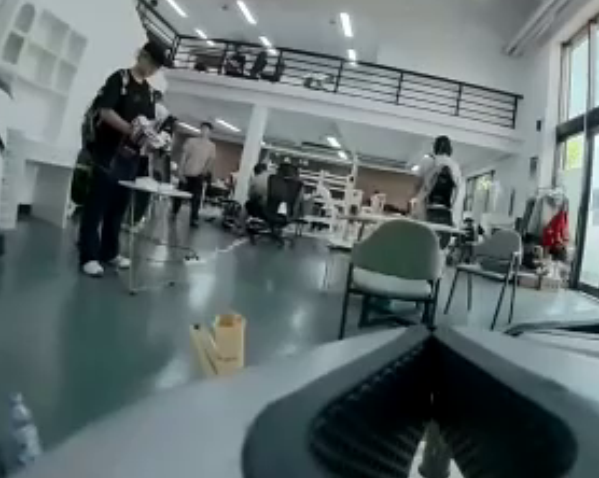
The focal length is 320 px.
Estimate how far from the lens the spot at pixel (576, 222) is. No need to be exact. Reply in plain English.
It's roughly 3.5 m from the lens.
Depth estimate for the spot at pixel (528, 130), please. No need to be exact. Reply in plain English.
Roughly 4.8 m.
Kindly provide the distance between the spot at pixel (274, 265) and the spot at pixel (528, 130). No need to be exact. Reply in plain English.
Close to 5.1 m.
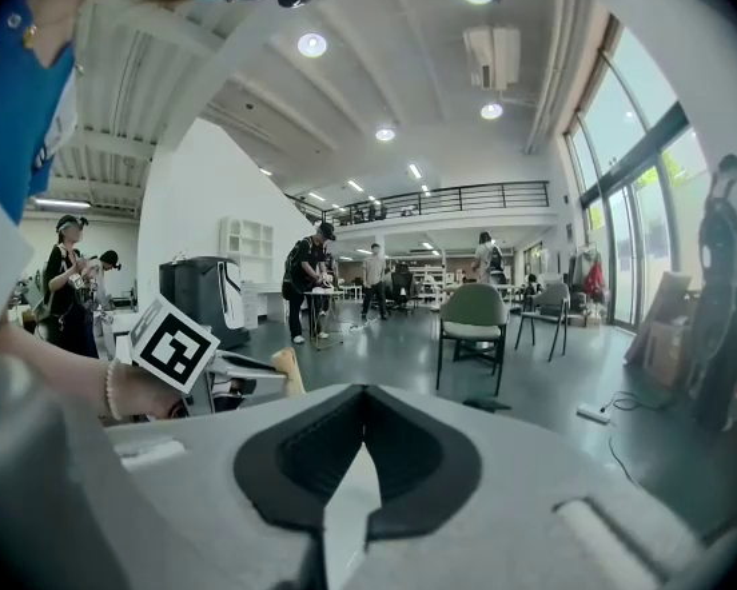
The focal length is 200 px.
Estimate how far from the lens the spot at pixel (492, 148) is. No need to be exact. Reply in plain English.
It's roughly 4.7 m from the lens.
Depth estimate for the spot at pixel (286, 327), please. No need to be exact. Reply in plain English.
Roughly 3.3 m.
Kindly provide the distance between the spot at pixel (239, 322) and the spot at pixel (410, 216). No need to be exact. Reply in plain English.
Close to 5.5 m.
